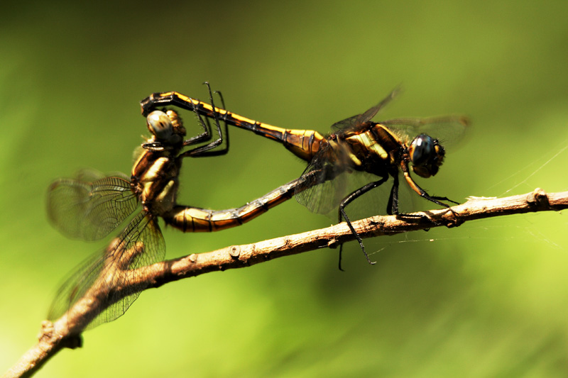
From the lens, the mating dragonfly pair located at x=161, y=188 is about 0.076 m away.
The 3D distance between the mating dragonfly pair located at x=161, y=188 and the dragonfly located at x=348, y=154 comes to 0.028 m.
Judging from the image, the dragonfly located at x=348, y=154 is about 0.042 m long.
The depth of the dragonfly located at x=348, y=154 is 0.073 m.
